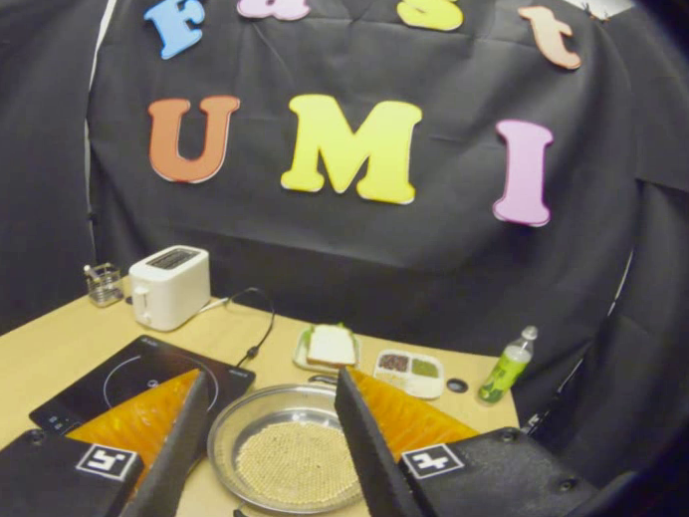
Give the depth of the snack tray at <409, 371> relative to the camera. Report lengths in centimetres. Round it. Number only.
68
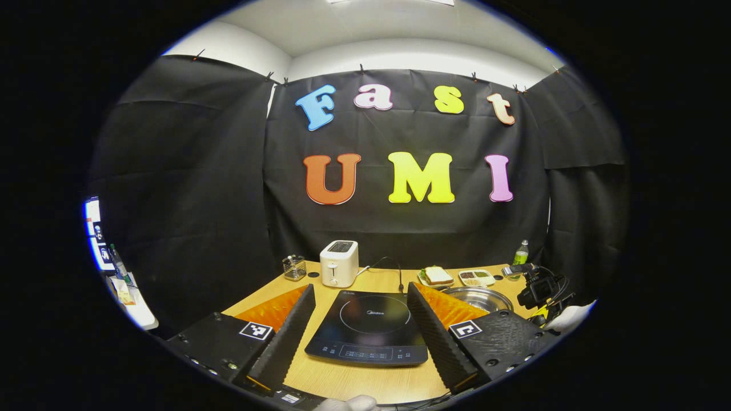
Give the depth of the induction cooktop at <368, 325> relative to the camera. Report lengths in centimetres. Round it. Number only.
37
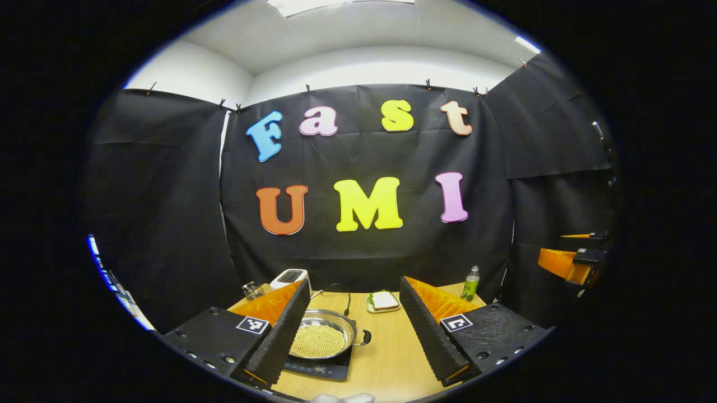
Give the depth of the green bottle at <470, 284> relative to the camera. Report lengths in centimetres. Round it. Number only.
53
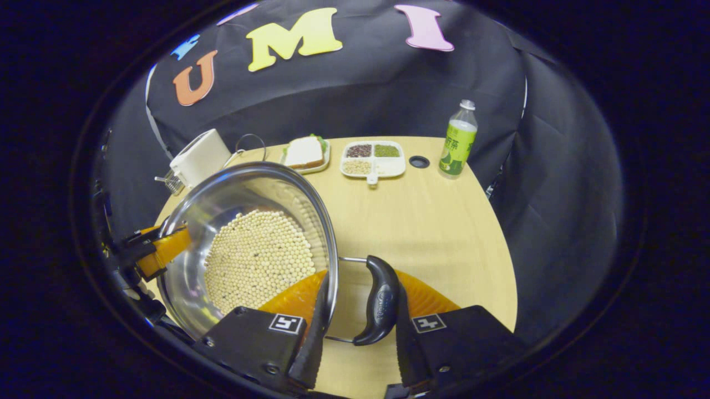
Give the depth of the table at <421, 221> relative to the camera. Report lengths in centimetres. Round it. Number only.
32
